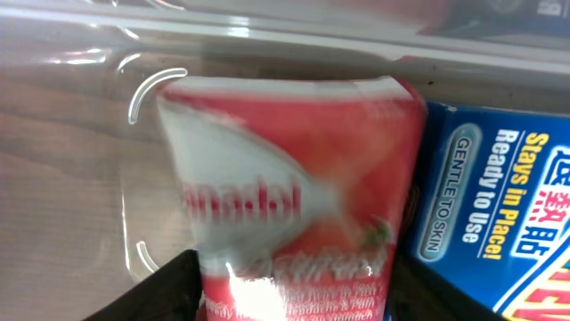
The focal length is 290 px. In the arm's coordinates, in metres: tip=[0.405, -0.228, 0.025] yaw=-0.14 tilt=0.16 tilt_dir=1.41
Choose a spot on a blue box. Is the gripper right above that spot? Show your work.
Blue box: at (490, 233)
Where the gripper would land: (284, 263)
Gap right in the image: about 0.065 m
Gap up in the image: about 0.012 m
Image right, in the arm's axes = (cos(yaw), sin(yaw)) = (cos(-0.14), sin(-0.14)) = (0.990, -0.140)
Image up, in the arm's axes = (-sin(yaw), cos(yaw)) = (0.140, 0.990)
Move = gap right * image right + gap up * image up = 0.065 * (0.990, -0.140) + 0.012 * (0.140, 0.990) = (0.066, 0.003) m
New position = tip + move = (0.405, -0.228) + (0.066, 0.003) = (0.471, -0.225) m
Length of the move = sqrt(0.066^2 + 0.003^2) = 0.066 m
Lined up (within 0.02 m)? 0.066 >= 0.02, so no
